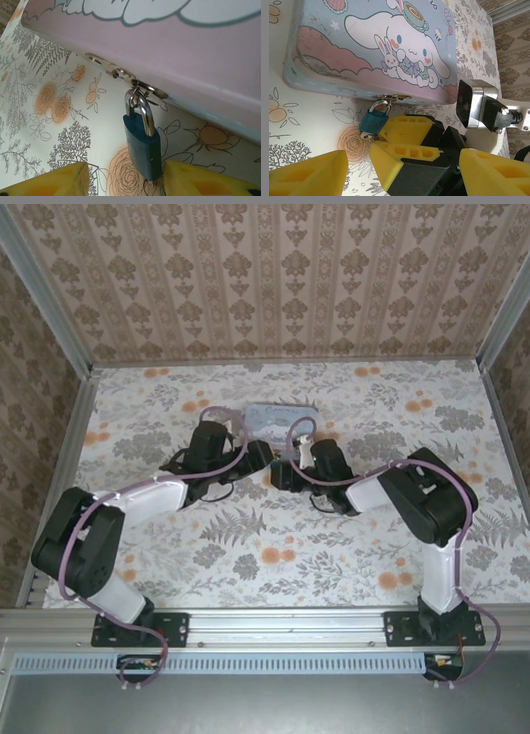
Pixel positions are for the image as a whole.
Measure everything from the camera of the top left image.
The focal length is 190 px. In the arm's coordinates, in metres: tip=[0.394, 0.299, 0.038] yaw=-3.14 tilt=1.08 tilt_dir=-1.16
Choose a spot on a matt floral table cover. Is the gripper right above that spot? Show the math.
Matt floral table cover: at (39, 102)
Spot straight below the gripper: (134, 171)
Error right in the image ≈ -0.139 m
Error up in the image ≈ 0.090 m
Image right, in the arm's axes = (cos(yaw), sin(yaw)) = (cos(-3.14), sin(-3.14)) = (-1.000, -0.002)
Image up, in the arm's axes = (-sin(yaw), cos(yaw)) = (0.002, -1.000)
Move = error right × image right + error up × image up = -0.139 × (-1.000, -0.002) + 0.090 × (0.002, -1.000) = (0.139, -0.090) m
Goal = tip + move = (0.394, 0.299) + (0.139, -0.090) = (0.533, 0.209) m
Distance to move = √(0.139² + (-0.090)²) = 0.166 m
Lined up (within 0.02 m)? 0.166 ≥ 0.02, so no
